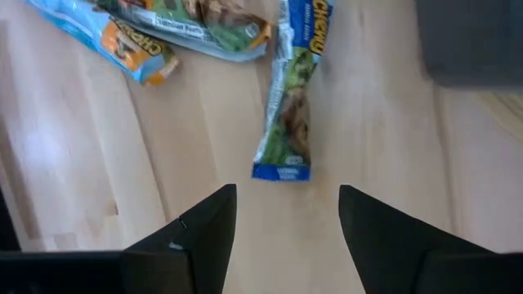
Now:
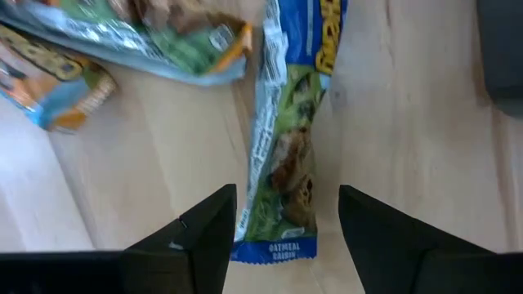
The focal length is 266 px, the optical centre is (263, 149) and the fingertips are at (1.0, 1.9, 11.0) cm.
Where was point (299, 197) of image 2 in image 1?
[298, 132]
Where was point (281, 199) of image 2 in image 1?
[287, 134]
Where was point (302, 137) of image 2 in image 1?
[301, 91]
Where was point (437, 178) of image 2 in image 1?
[394, 134]
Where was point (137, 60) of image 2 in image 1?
[196, 44]
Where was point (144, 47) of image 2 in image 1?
[202, 35]
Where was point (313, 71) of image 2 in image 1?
[308, 51]
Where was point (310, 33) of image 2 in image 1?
[307, 28]
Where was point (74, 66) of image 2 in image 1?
[158, 47]
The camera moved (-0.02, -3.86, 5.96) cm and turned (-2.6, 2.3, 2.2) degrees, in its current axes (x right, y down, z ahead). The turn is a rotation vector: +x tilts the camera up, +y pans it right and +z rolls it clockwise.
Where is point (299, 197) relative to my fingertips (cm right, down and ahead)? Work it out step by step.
In image 1: (298, 132)
Lens distortion: small
Corrected for the turn = (298, 132) rotated by (2.6, -2.3, -2.2) degrees = (286, 119)
Disparity in y = 119 - 197 = -78 px
Pixels from centre = 119 - 149 = -30 px
Depth = (focal length * move down - pixels from centre * move ahead) / disparity = (266 * (-3.86) - (-30) * 5.96) / (-78) = (-1026.76 - (-178.8)) / (-78) = -847.96 / (-78) = 10.9 cm
Right of the camera = (x - centre x) * depth / focal length = (299 - 263) * 10.9 / 266 = 1.5 cm
Down from the camera = (y - centre y) * depth / focal length = (197 - 149) * 10.9 / 266 = 2.0 cm
Offset = (right, down, depth) - fingertips = (1.5, 2.0, 10.9) - (1.0, 1.9, 11.0) = (0.5, 0.1, -0.1) cm
Between the fingers? yes
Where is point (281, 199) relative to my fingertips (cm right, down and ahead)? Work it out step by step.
In image 1: (287, 134)
Lens distortion: small
Corrected for the turn = (287, 134) rotated by (2.6, -2.3, -2.2) degrees = (276, 121)
Disparity in y = 121 - 199 = -78 px
Pixels from centre = 121 - 149 = -28 px
Depth = (focal length * move down - pixels from centre * move ahead) / disparity = (266 * (-3.86) - (-28) * 5.96) / (-78) = (-1026.76 - (-166.88)) / (-78) = -859.88 / (-78) = 11.0 cm
Right of the camera = (x - centre x) * depth / focal length = (281 - 263) * 11.0 / 266 = 0.7 cm
Down from the camera = (y - centre y) * depth / focal length = (199 - 149) * 11.0 / 266 = 2.1 cm
Offset = (right, down, depth) - fingertips = (0.7, 2.1, 11.0) - (1.0, 1.9, 11.0) = (-0.3, 0.2, 0.0) cm
Between the fingers? yes
